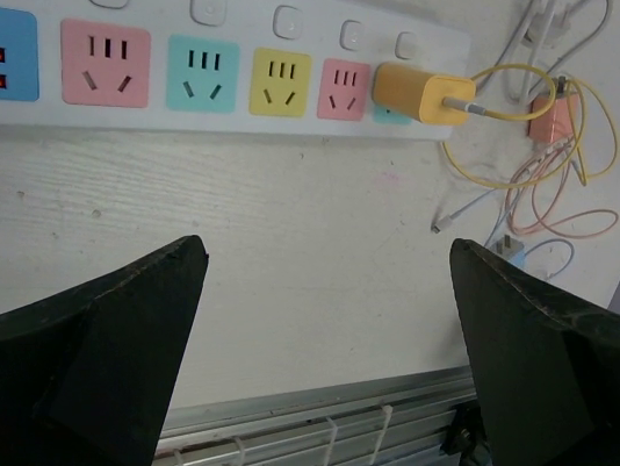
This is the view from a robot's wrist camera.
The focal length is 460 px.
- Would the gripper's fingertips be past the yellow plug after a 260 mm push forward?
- yes
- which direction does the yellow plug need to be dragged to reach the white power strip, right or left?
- left
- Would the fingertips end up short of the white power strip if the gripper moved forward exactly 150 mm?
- no
